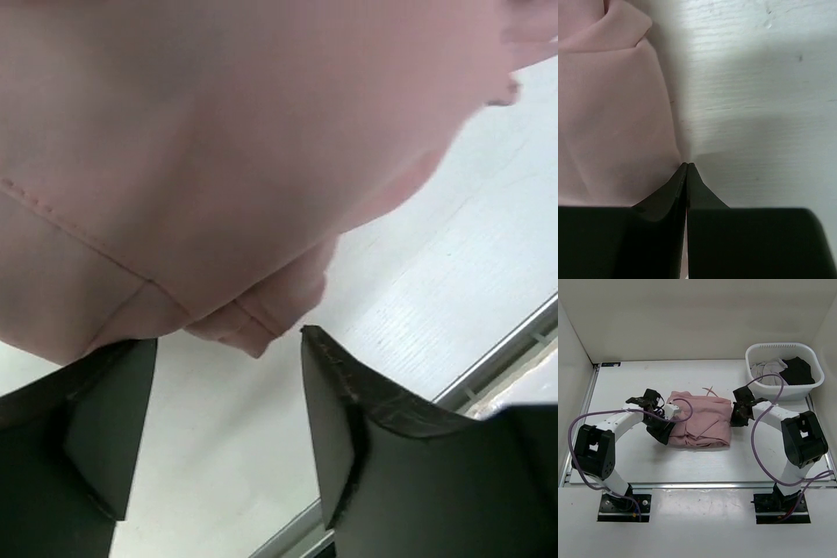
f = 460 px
Prompt: how far from the trousers at (171, 175) are the gripper tips right now
I need it in millimeters. Roughly is fine. Spell it out.
Response: fifty-seven millimetres

